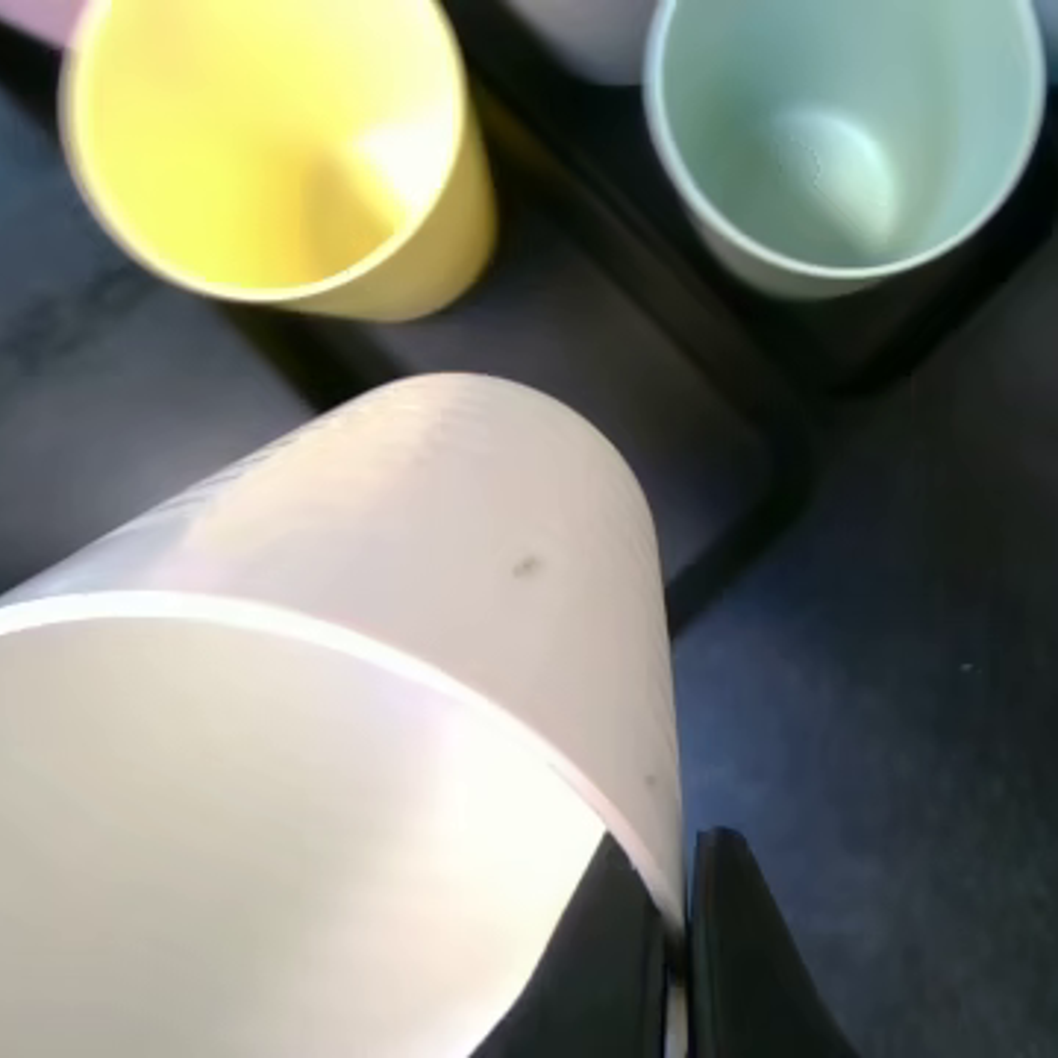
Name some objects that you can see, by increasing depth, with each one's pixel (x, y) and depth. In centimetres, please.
yellow plastic cup: [292, 154], 24.8 cm
light green cup: [815, 148], 26.7 cm
black tray: [721, 454], 27.4 cm

